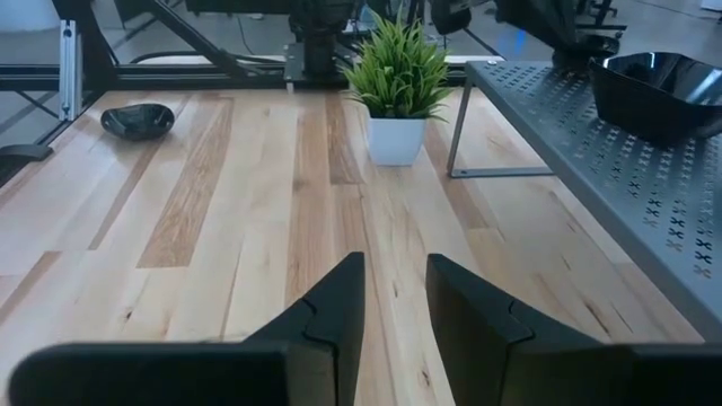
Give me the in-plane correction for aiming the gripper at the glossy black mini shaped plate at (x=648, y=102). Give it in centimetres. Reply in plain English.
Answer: 17.9 cm to the right and 3.6 cm up, then it's aligned.
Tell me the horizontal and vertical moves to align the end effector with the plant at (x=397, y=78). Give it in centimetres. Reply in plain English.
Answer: Roughly 2.8 cm to the right and 4.6 cm up.
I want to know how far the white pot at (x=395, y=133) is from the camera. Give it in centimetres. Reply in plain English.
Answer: Roughly 43.0 cm.
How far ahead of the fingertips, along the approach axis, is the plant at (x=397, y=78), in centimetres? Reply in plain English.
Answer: 31.3 cm along the approach axis.
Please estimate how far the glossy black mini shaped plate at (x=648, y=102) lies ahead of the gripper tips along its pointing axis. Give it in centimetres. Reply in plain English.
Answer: The glossy black mini shaped plate at (x=648, y=102): 15.2 cm.
